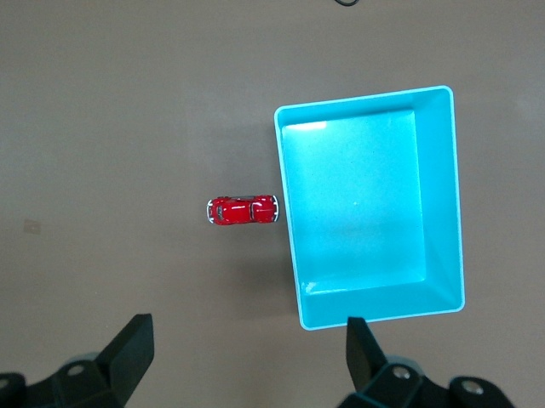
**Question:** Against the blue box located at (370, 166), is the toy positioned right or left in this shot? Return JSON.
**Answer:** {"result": "left"}

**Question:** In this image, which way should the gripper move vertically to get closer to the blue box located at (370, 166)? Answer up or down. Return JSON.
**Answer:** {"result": "up"}

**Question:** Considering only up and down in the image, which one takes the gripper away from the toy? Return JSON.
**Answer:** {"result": "down"}

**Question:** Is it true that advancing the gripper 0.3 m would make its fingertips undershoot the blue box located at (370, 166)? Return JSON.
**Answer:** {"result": true}

